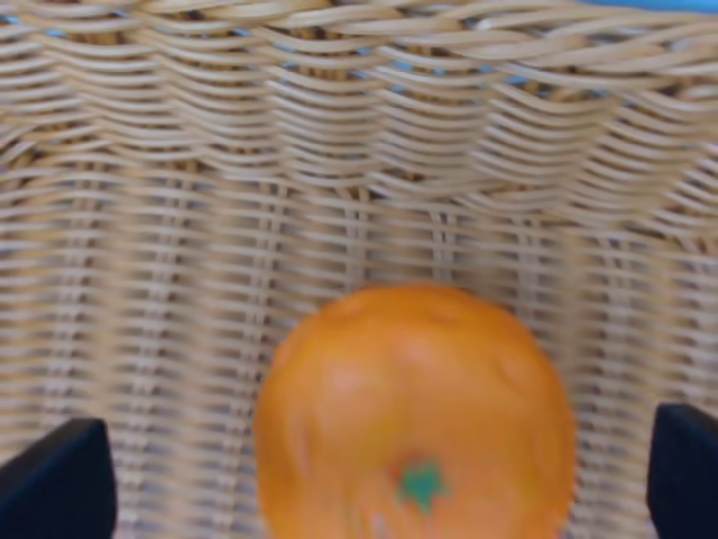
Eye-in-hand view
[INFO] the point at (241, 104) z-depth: 16.1 cm
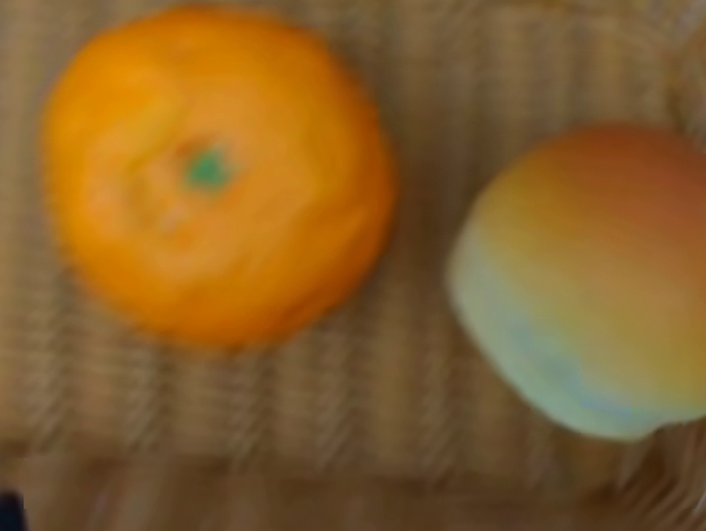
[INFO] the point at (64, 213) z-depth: 19.3 cm
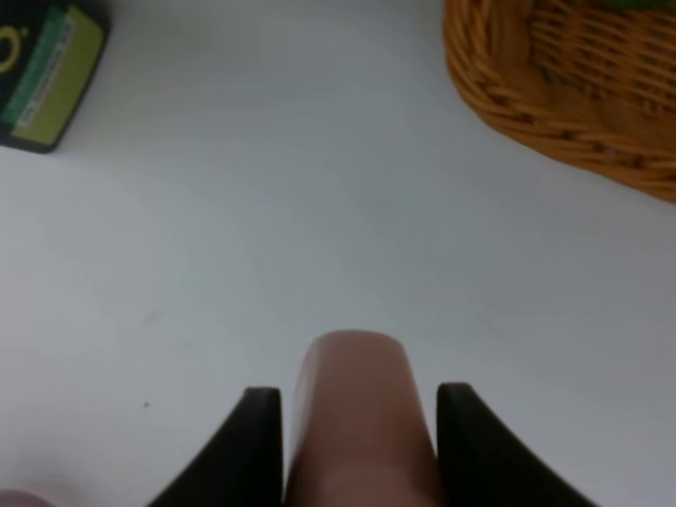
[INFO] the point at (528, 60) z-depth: 24.1 cm
